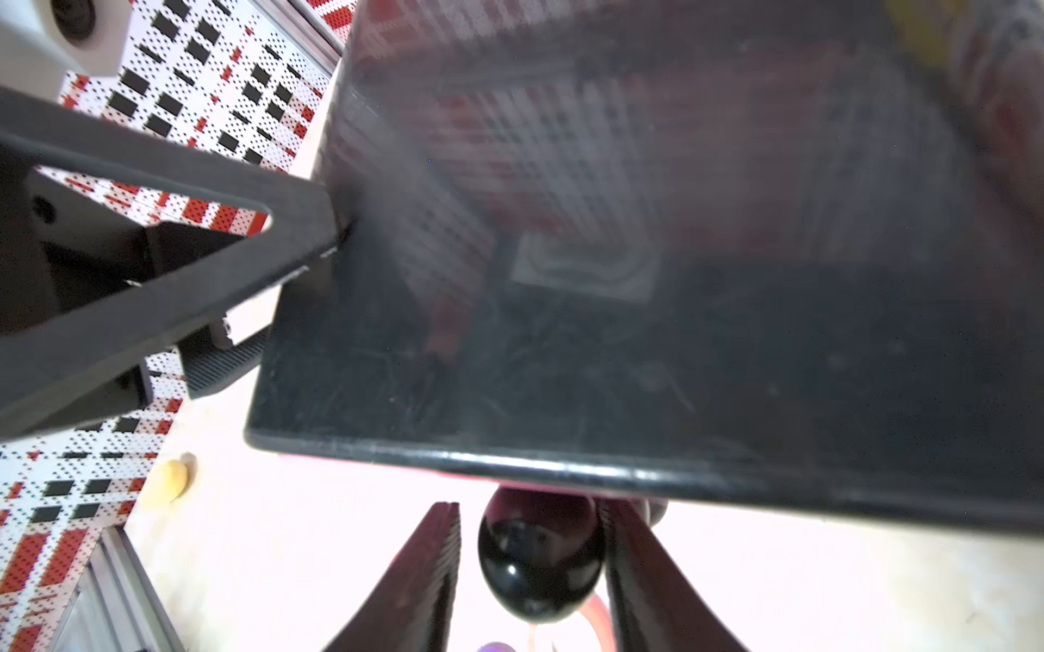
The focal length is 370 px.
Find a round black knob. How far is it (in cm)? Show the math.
Position in the image: (541, 539)
Edge pixels: (478, 550), (602, 564)
Span in pixels = sqrt((602 - 478)^2 + (564 - 550)^2) = 125 px
Physical span: about 2.7 cm
Depth = focal length * physical span / span in pixels = 370 * 2.7 / 125 = 8.0 cm
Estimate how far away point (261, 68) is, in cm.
53.3
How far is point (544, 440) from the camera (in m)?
0.067
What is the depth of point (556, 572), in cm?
7.4
